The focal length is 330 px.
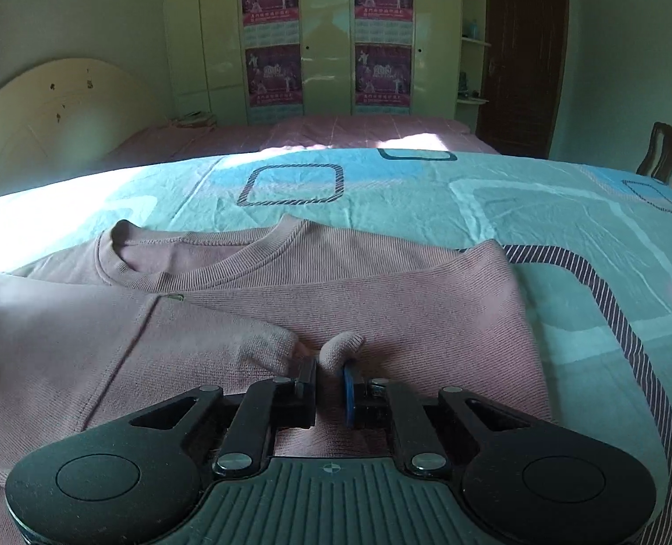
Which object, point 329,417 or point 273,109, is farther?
point 273,109

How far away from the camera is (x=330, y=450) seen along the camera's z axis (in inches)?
4.42

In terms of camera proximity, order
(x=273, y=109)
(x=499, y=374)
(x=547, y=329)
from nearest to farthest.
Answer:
(x=499, y=374)
(x=547, y=329)
(x=273, y=109)

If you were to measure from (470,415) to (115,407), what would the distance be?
0.534 feet

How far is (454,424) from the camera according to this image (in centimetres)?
7.2

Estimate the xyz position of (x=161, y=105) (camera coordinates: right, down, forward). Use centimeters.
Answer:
(-123.8, -121.2, 190.6)

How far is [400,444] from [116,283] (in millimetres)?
241

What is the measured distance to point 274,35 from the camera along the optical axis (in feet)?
5.993

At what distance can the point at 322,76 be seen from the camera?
2.027m

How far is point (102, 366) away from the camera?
15.0 centimetres

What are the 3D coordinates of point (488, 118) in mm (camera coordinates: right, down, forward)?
(1368, -1405, 2525)

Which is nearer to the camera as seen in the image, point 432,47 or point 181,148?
point 181,148

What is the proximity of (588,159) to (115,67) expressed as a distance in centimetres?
359.3

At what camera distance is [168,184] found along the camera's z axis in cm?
37.3

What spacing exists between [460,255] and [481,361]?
0.083m

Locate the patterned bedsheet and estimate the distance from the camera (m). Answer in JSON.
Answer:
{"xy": [554, 211], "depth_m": 0.297}

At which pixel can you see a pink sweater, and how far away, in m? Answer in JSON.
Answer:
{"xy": [376, 299], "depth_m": 0.202}

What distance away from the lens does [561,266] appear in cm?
22.7

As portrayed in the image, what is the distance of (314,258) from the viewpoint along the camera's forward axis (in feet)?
0.789
